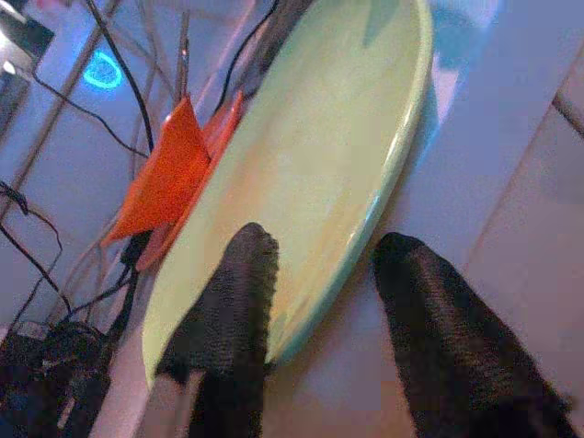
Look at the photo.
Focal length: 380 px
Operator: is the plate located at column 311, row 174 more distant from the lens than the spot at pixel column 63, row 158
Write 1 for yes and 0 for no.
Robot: 0
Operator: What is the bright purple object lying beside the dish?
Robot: The object beside the dish is orange, not purple.
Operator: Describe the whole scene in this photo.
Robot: Two dark, ridged gripper fingers reach toward a shallow, pale yellow-green dish on a light surface. A bright orange object sits beside the dish, with a tangle of dark cables on the left. A glowing blue spot shows in the upper left.
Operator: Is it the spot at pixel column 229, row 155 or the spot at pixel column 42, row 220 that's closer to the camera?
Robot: the spot at pixel column 229, row 155
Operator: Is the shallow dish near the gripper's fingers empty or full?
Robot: It is empty.
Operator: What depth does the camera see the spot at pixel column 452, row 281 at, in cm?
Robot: 7.2 cm
